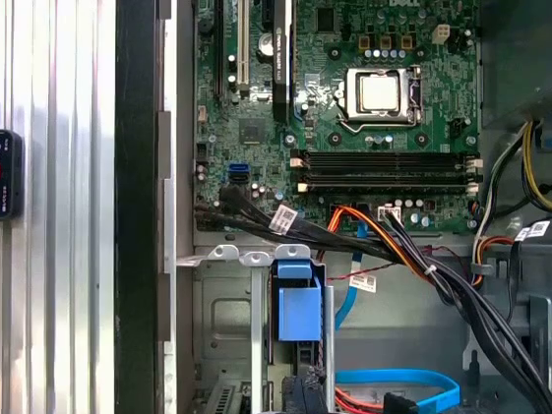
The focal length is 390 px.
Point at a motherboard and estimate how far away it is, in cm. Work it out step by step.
Location: (334, 102)
Endpoints: (197, 116), (477, 116)
Span in pixels = 477 - 197 = 280 px
Real span ~ 24.2 cm
Depth = focal length * real span / span in pixels = 390 * 24.2 / 280 = 33.7 cm
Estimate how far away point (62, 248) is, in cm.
34.9
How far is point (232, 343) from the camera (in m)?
0.345
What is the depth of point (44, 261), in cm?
34.9
